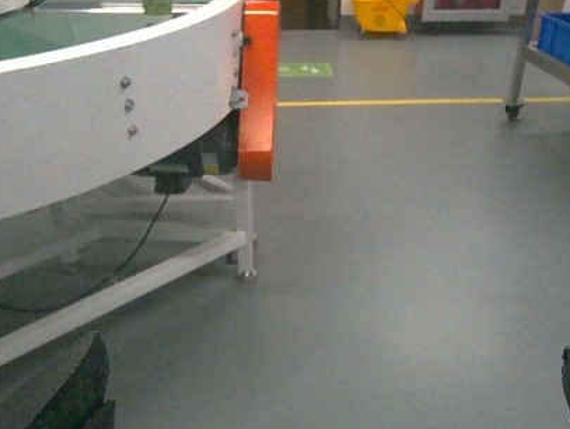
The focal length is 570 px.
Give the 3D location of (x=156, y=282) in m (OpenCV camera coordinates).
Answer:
(-0.343, 0.182, 1.520)

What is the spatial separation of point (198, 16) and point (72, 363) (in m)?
1.158

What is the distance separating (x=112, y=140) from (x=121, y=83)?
0.102 metres

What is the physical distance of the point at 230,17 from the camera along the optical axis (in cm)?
125.5

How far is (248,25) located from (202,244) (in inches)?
24.73

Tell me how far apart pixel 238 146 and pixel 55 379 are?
1.298 meters

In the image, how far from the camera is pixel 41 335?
4.371ft

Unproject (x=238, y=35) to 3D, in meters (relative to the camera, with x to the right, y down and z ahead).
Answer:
(-0.108, -0.418, 1.325)

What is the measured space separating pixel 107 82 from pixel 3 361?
71.9cm

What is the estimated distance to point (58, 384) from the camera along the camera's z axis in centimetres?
8.2

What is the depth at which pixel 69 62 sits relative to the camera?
901 mm

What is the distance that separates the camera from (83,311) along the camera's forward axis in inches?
54.85

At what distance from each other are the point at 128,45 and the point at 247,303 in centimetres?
91.1

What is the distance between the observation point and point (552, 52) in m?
2.517

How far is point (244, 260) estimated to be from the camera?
5.687 ft

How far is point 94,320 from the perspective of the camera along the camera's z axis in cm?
162.5

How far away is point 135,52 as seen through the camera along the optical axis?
98.5 cm

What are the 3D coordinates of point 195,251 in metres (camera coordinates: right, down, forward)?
(-0.252, 0.105, 1.606)
